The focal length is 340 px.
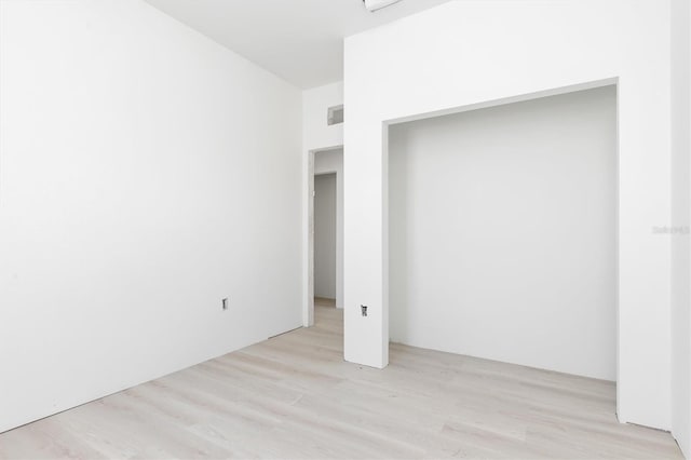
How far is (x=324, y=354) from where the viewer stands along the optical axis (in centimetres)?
342

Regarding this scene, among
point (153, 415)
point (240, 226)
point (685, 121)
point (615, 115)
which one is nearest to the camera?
point (685, 121)

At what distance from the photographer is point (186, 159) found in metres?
3.13

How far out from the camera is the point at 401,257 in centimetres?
379

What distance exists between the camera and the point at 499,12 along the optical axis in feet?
8.44

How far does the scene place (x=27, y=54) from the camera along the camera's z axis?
2.18 m

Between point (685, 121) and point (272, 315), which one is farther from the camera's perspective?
point (272, 315)

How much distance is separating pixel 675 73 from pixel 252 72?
141 inches

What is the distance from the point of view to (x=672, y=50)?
2033 millimetres

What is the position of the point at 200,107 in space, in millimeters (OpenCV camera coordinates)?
(-1384, -1168, 3250)

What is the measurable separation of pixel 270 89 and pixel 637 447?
4376 millimetres

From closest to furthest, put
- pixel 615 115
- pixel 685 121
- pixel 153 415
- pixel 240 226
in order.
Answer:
pixel 685 121
pixel 153 415
pixel 615 115
pixel 240 226

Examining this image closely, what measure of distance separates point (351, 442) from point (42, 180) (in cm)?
256

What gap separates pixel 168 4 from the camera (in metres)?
2.84

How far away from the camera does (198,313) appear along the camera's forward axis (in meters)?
3.22

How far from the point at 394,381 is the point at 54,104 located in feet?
10.5

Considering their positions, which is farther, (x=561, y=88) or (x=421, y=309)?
(x=421, y=309)

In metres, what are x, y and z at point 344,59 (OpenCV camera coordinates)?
(-0.01, -1.63, 3.28)

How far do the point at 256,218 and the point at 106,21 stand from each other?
6.84ft

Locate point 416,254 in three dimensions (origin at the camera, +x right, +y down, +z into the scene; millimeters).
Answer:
(763, 262, 3682)

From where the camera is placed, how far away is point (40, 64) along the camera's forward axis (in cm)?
224

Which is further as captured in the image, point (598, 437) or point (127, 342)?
point (127, 342)

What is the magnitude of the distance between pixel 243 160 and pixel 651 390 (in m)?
3.79
